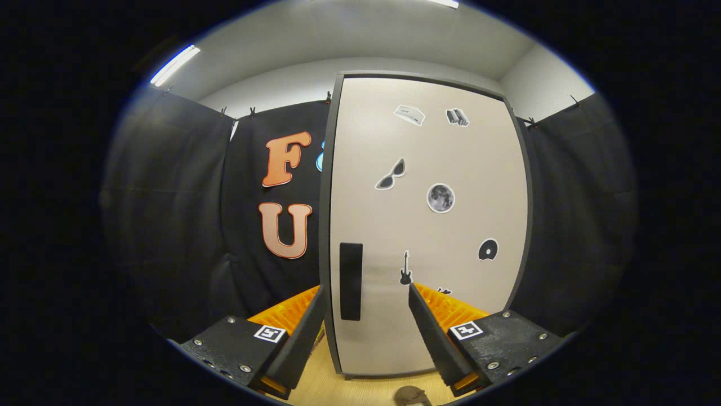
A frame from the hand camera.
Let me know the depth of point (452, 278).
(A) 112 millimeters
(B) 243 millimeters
(B) 243 millimeters
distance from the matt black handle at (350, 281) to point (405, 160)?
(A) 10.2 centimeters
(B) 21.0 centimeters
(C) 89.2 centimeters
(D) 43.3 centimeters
(B) 21.0 centimeters
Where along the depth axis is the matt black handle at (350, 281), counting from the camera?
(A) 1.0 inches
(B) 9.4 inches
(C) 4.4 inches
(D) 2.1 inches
(B) 9.4 inches
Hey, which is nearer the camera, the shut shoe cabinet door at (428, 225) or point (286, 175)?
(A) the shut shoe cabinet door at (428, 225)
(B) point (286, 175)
(A) the shut shoe cabinet door at (428, 225)
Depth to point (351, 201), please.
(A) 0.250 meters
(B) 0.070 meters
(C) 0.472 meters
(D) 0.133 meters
(A) 0.250 meters
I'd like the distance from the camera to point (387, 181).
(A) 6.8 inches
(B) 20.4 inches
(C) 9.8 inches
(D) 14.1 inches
(C) 9.8 inches
